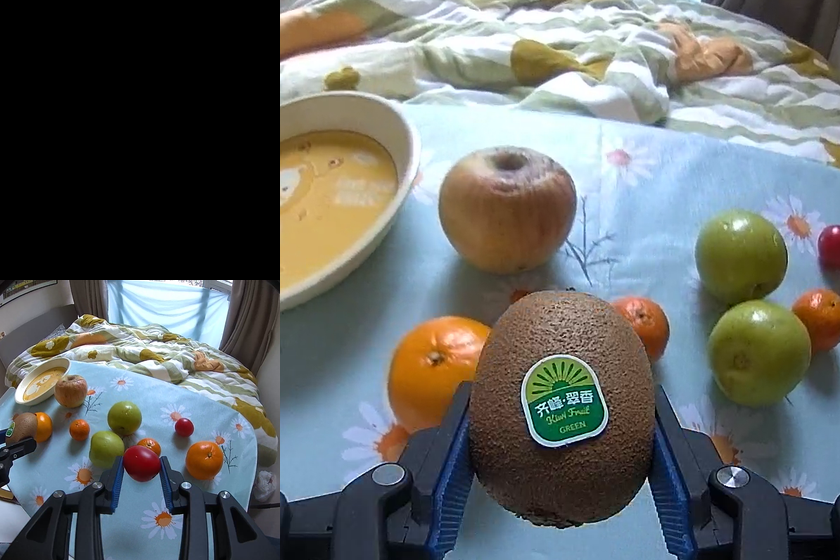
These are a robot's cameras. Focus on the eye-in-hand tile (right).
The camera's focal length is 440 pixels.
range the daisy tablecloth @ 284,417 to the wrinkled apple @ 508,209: 16 centimetres
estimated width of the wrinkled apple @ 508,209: 7 centimetres
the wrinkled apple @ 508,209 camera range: 20 centimetres
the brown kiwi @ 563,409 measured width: 4 centimetres
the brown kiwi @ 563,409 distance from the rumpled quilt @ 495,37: 76 centimetres
